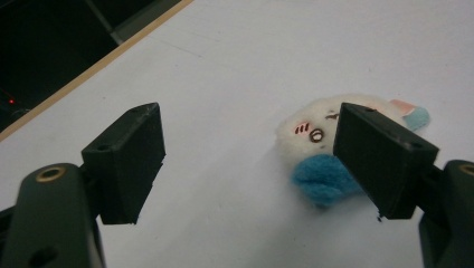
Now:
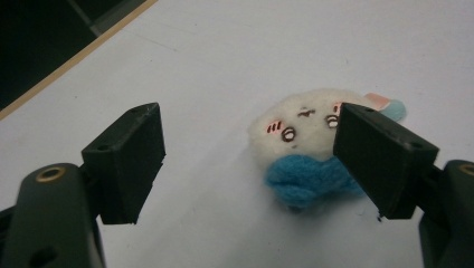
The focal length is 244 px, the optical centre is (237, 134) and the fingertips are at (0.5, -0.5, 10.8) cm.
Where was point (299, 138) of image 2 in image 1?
[327, 139]
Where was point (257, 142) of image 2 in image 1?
[285, 142]
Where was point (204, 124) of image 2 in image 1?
[228, 125]
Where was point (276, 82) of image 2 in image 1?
[300, 87]
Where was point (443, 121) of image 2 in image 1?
[467, 128]
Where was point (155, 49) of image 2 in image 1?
[180, 55]
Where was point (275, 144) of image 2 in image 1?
[303, 144]
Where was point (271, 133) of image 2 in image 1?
[299, 134]
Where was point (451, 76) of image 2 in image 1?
out of view
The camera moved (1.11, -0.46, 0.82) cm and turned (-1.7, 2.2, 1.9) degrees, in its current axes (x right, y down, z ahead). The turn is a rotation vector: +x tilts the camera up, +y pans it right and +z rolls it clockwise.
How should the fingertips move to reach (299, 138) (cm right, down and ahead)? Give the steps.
In image 1: (327, 139)
Lens distortion: small
Without the rotation = (327, 139) rotated by (1.7, -2.2, -1.9) degrees = (316, 129)
Shift in x = 316 − 299 = 17 px
Pixels from centre = 316 − 237 = 79 px
Depth = (focal length × move right − pixels from centre × move ahead) ÷ shift = (244 × 1.11 − 79 × 0.82) ÷ 17 = (270.84 − 64.78) ÷ 17 = 206.06 ÷ 17 = 12.1 cm
Right of the camera = (x − centre x) × depth ÷ focal length = (299 − 237) × 12.1 ÷ 244 = 3.1 cm
Down from the camera = (y − centre y) × depth ÷ focal length = (138 − 134) × 12.1 ÷ 244 = 0.2 cm
Offset = (right, down, depth) − fingertips = (3.1, 0.2, 12.1) − (0.5, -0.5, 10.8) = (2.6, 0.7, 1.3) cm
If I closed now, would that point be between the fingertips? maybe
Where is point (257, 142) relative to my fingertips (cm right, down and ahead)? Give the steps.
In image 1: (285, 142)
Lens distortion: small
Without the rotation = (285, 142) rotated by (1.7, -2.2, -1.9) degrees = (275, 133)
Shift in x = 275 − 257 = 18 px
Pixels from centre = 275 − 237 = 38 px
Depth = (focal length × move right − pixels from centre × move ahead) ÷ shift = (244 × 1.11 − 38 × 0.82) ÷ 18 = (270.84 − 31.16) ÷ 18 = 239.68 ÷ 18 = 13.3 cm
Right of the camera = (x − centre x) × depth ÷ focal length = (257 − 237) × 13.3 ÷ 244 = 1.1 cm
Down from the camera = (y − centre y) × depth ÷ focal length = (142 − 134) × 13.3 ÷ 244 = 0.4 cm
Offset = (right, down, depth) − fingertips = (1.1, 0.4, 13.3) − (0.5, -0.5, 10.8) = (0.6, 0.9, 2.5) cm
If I closed now, would that point be between the fingertips? no
